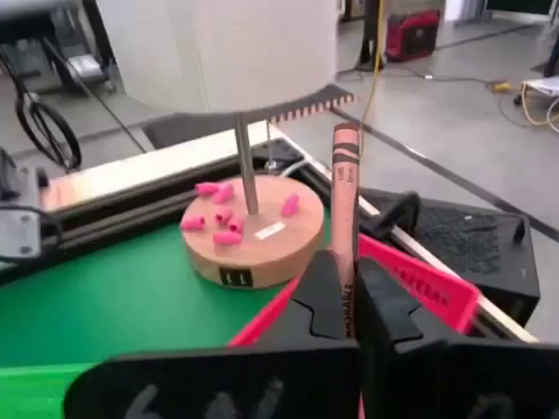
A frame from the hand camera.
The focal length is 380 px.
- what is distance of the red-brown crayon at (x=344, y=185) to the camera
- Approx. 10.9 centimeters.
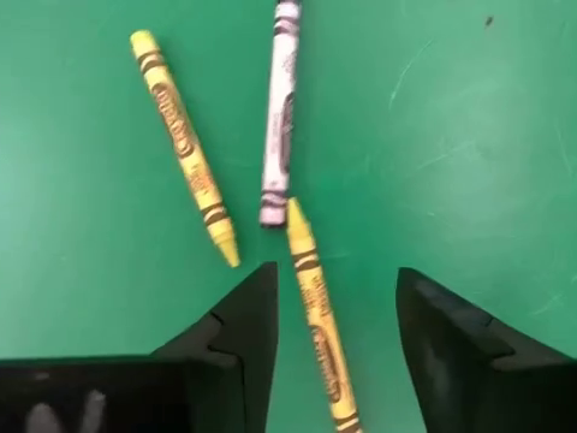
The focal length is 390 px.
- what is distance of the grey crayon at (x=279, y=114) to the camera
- Approx. 13.6 centimeters.
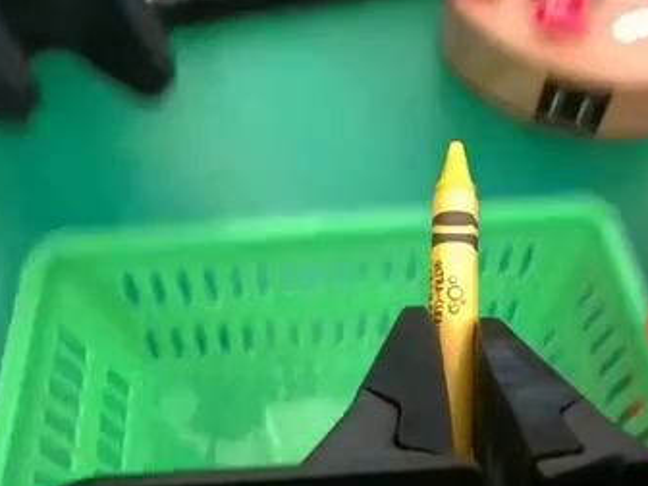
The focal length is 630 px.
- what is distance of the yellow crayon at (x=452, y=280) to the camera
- Approx. 9.9 centimeters.
